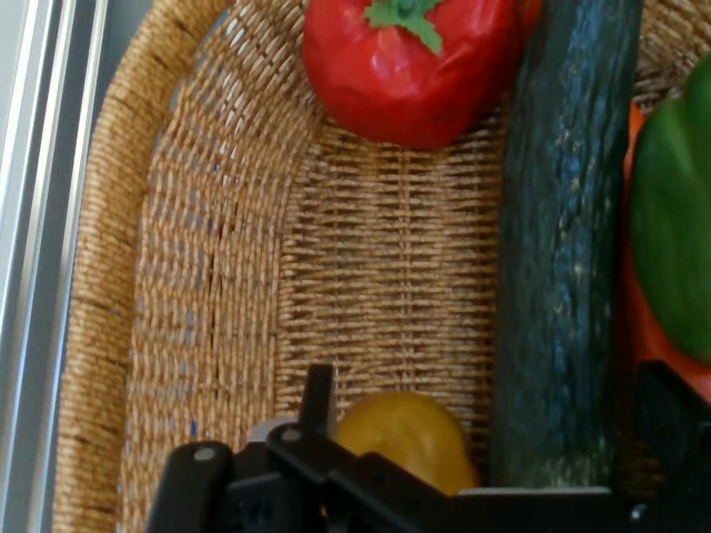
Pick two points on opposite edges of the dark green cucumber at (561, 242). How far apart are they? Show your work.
True size: about 3.4 cm
Opposite edges: (499, 238), (617, 246)
Size in the image = sqrt((617 - 499)^2 + (246 - 238)^2) = 118 px
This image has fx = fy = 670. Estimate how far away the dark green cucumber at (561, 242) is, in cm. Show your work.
Distance = focal length * true size / size in the image = 670 * 3.4 / 118 = 19.3 cm
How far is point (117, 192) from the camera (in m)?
0.23
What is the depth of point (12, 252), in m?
0.37
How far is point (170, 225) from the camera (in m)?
0.25
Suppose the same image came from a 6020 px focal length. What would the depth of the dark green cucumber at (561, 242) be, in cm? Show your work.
Distance = focal length * true size / size in the image = 6020 * 3.4 / 118 = 173.5 cm
